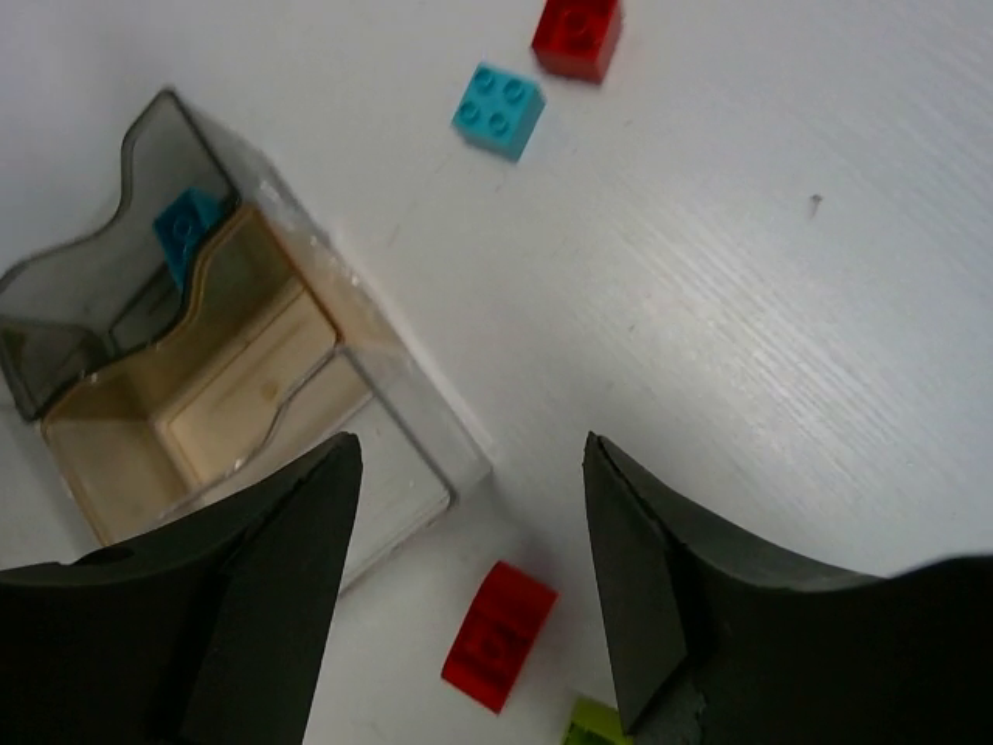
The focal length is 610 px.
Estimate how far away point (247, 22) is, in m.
0.34
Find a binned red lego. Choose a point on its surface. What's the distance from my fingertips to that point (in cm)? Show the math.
Where the fingertips would meet: at (471, 449), depth ~ 14.9 cm
Binned red lego: at (512, 604), depth ~ 26.7 cm
Forward = object depth - fingertip depth = 26.7 - 14.9 = 11.8 cm
Right of the fingertips ~ 1.3 cm
Down from the fingertips ~ 8.2 cm
Distance = sqrt(forward**2 + right**2 + down**2) = sqrt(11.8**2 + 1.3**2 + 8.2**2) = 14.4 cm
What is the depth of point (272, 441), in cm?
32.8
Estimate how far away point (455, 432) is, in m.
0.29
